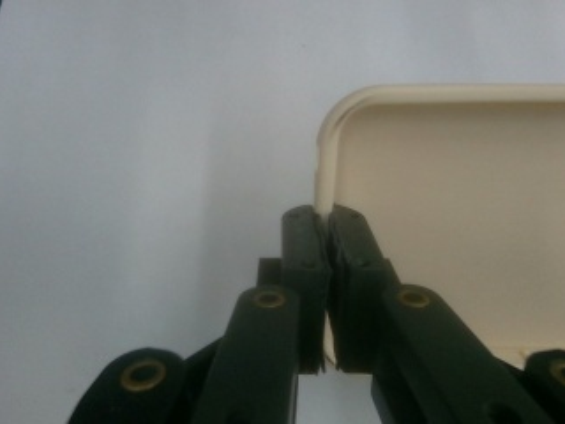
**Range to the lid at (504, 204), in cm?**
Approximately 9.1 centimetres

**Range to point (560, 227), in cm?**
Approximately 9.3 centimetres

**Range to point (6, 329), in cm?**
Approximately 14.5 centimetres

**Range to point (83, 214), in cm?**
Approximately 16.1 centimetres

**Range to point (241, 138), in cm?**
Approximately 18.4 centimetres

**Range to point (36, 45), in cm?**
Approximately 17.5 centimetres

